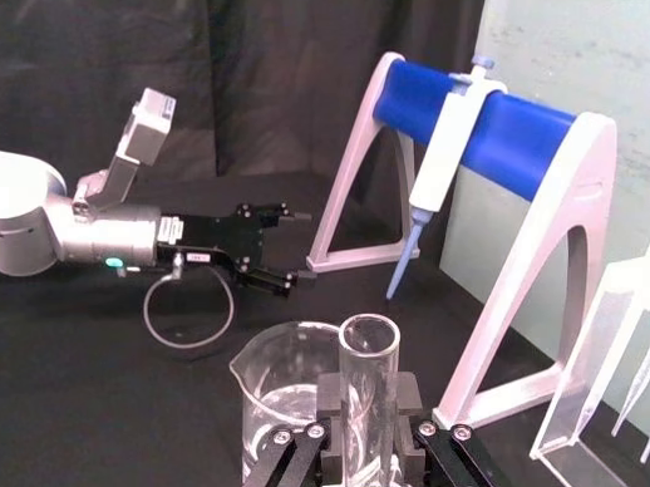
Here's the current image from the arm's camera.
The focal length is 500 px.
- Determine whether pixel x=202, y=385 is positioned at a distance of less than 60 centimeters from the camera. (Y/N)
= Y
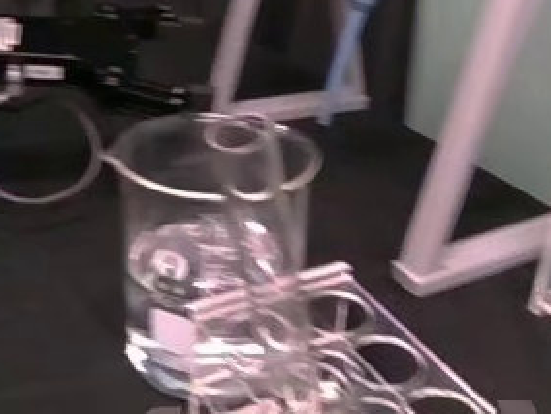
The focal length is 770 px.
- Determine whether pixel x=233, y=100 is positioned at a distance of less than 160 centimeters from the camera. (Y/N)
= Y
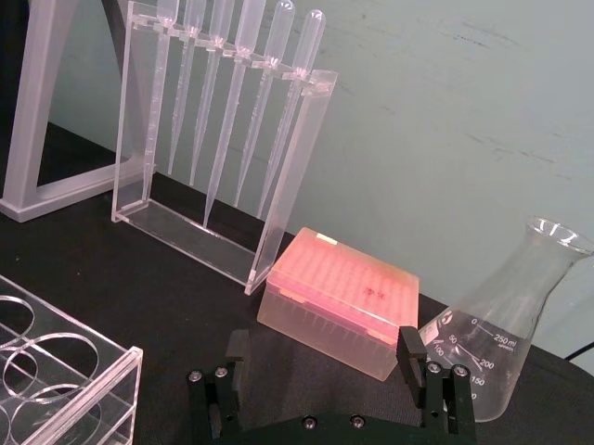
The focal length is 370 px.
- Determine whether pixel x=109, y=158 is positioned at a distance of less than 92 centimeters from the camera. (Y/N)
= Y
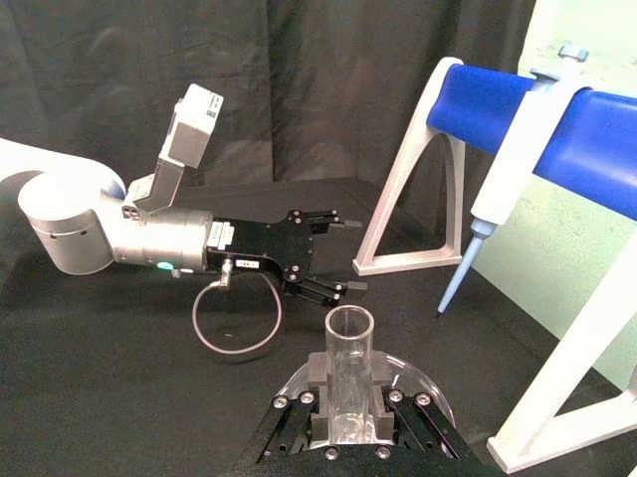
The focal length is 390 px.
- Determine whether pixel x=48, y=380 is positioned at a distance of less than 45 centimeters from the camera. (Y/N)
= Y
